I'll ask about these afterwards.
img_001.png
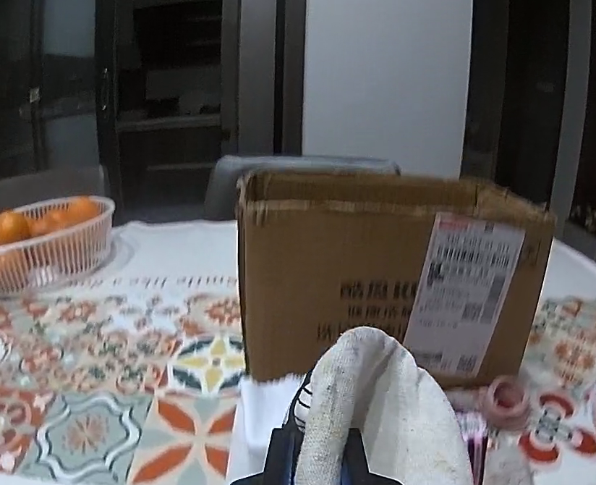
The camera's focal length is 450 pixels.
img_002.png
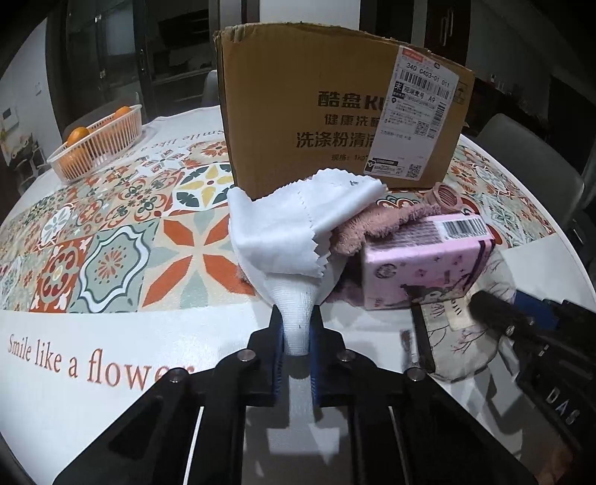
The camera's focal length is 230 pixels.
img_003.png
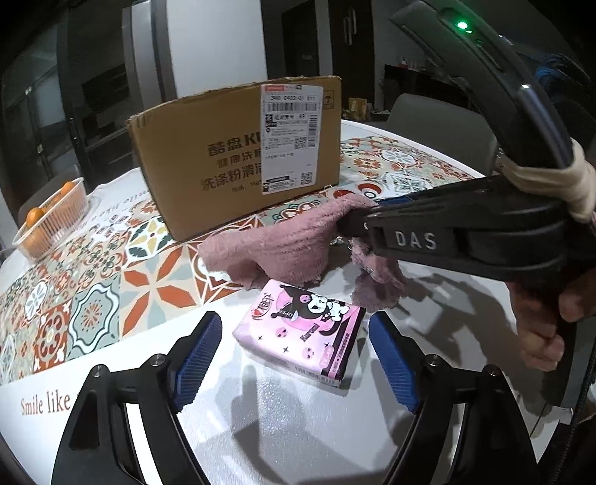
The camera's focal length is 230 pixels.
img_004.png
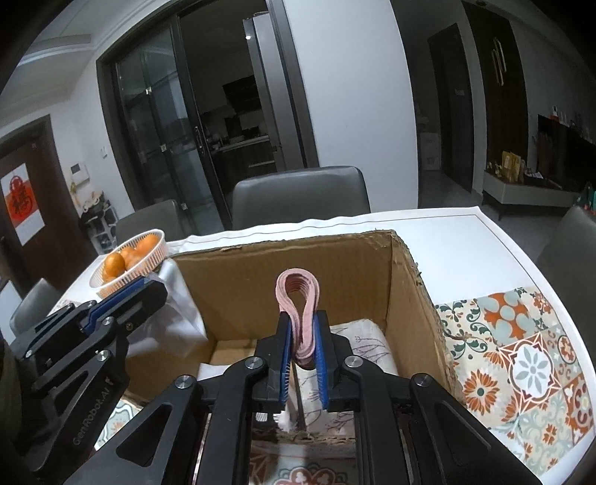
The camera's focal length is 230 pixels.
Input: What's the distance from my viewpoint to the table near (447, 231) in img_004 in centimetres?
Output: 40.5 centimeters
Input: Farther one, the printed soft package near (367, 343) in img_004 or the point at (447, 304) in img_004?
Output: the point at (447, 304) in img_004
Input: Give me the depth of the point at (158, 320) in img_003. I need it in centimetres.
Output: 16.7 centimeters
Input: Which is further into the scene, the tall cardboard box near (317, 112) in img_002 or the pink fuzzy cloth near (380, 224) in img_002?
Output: the tall cardboard box
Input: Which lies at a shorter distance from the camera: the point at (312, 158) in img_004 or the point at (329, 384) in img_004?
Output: the point at (329, 384) in img_004
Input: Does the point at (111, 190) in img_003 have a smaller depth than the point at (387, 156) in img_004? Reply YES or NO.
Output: YES
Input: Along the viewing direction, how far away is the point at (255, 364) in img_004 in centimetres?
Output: 7.2 centimeters
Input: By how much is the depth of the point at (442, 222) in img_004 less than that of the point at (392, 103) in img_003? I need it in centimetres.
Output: 180.4 centimeters
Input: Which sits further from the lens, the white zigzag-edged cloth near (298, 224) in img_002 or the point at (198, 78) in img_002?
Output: the point at (198, 78) in img_002
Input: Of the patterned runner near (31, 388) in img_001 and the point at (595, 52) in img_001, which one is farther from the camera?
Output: the point at (595, 52) in img_001
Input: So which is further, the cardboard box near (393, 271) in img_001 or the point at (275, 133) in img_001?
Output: the point at (275, 133) in img_001
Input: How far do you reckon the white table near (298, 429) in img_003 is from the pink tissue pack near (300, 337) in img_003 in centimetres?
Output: 5.9 centimeters
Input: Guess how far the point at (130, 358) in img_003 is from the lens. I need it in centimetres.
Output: 13.9 centimeters
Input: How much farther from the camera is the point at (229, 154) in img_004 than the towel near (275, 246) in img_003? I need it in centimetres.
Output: 292.7 centimeters
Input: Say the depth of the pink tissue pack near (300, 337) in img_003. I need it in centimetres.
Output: 12.5 centimeters
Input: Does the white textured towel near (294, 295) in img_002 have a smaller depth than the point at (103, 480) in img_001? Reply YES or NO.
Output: YES
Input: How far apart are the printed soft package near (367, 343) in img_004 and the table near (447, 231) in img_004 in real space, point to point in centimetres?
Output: 37.3 centimeters
